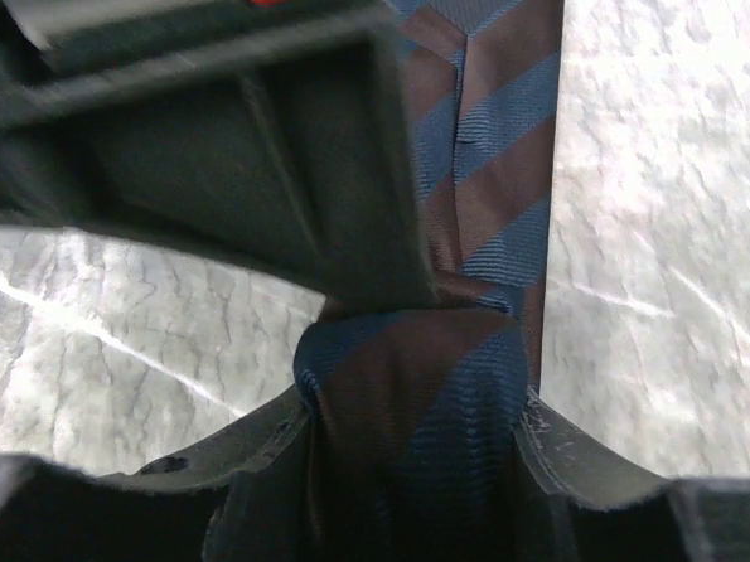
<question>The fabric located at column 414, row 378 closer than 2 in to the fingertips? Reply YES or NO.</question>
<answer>YES</answer>
